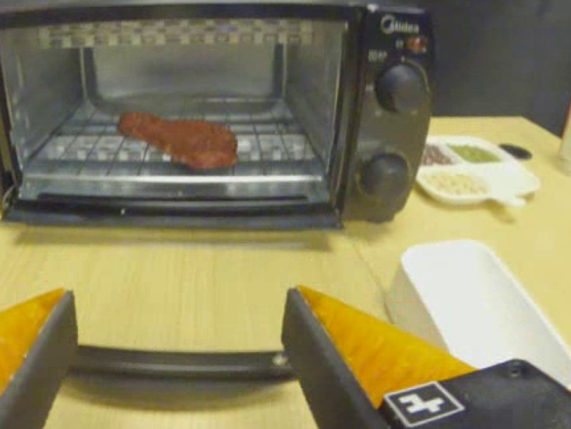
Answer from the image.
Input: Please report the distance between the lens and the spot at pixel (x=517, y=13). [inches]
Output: 26.8 inches
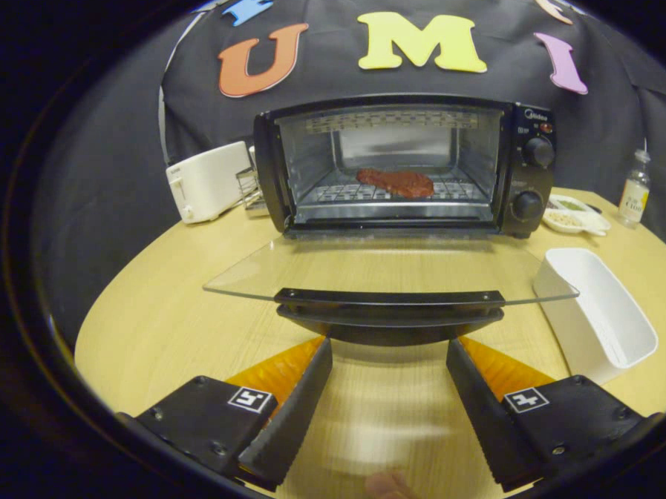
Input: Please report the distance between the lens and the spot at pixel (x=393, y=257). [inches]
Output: 10.3 inches
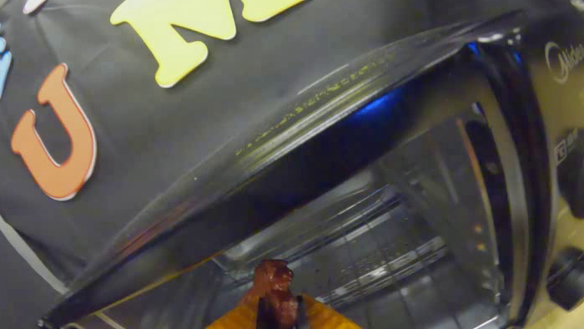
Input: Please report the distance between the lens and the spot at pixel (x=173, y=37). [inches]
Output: 16.5 inches
